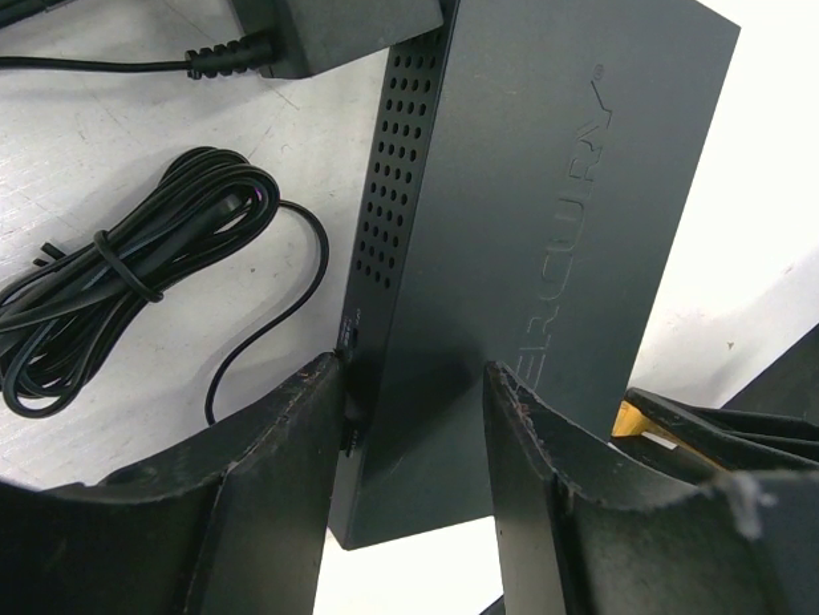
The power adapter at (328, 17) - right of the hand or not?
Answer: No
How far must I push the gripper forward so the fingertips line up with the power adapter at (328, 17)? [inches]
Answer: 0.9
